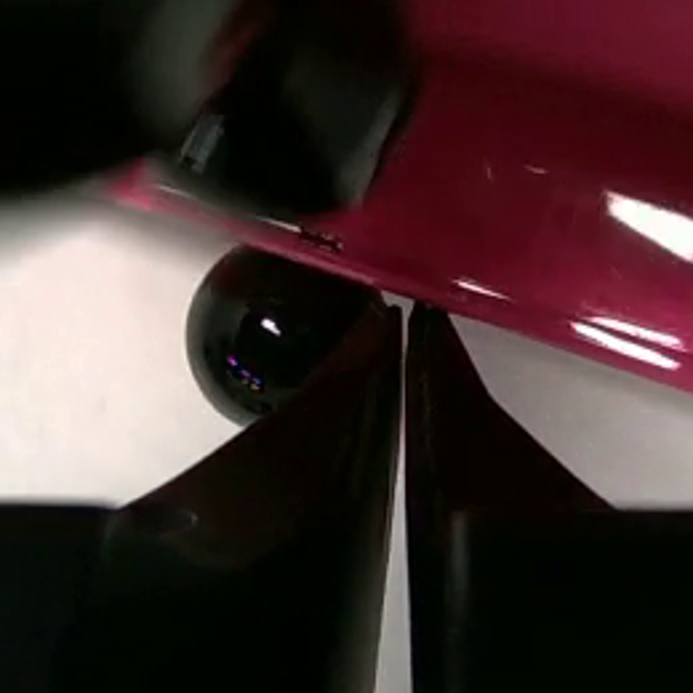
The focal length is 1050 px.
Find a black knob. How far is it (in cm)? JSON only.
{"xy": [267, 318], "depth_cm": 15.3}
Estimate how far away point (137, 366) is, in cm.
19.2
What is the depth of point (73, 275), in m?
0.19
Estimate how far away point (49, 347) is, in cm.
19.3
